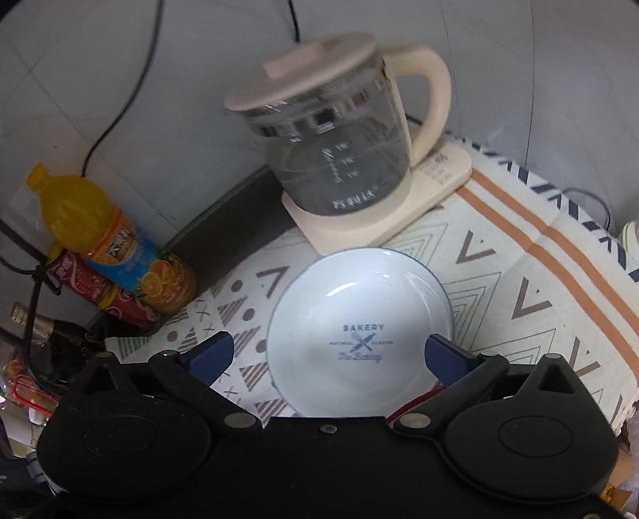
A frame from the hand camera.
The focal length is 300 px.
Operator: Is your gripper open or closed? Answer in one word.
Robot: Open
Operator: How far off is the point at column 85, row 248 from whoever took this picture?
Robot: Relative to the camera, the point at column 85, row 248 sits at a depth of 25.0cm.
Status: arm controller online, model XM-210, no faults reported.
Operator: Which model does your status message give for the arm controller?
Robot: The arm controller model is XM-210.
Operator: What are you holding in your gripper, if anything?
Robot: I don't appear to be holding anything.
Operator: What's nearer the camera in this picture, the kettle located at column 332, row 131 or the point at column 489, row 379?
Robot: For the kettle located at column 332, row 131 versus the point at column 489, row 379, closer to the camera is the point at column 489, row 379.
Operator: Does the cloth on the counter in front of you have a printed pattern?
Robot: Yes, it does.
